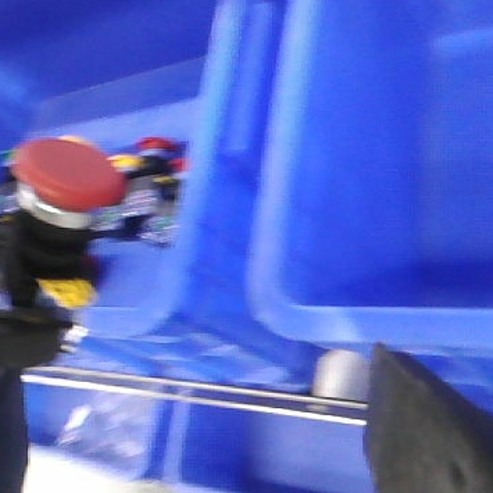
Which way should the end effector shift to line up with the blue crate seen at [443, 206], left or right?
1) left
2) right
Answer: 2
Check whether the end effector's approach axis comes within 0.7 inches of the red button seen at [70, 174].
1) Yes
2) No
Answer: 2
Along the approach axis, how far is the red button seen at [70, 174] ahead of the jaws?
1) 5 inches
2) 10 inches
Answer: 1
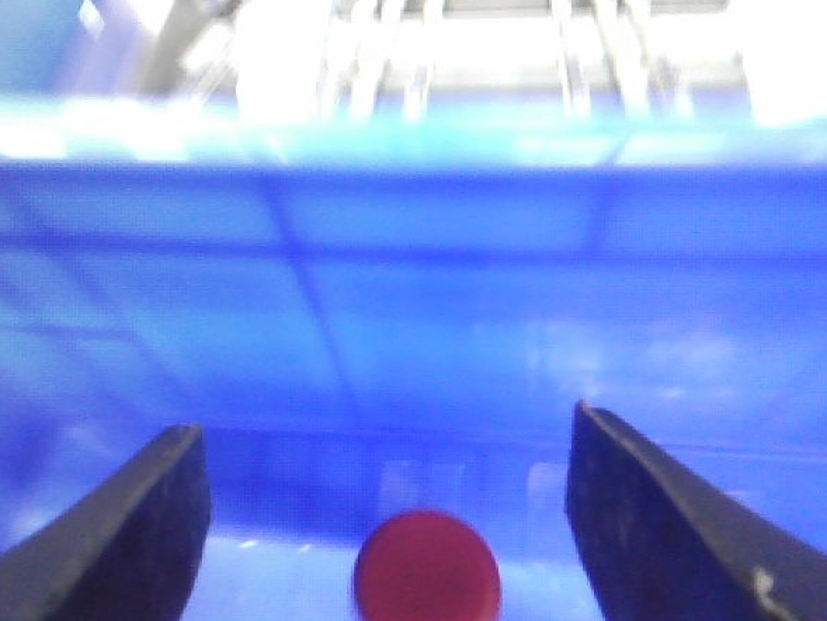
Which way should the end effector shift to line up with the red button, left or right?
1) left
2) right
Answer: 2
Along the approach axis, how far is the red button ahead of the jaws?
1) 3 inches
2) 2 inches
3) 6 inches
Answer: 2
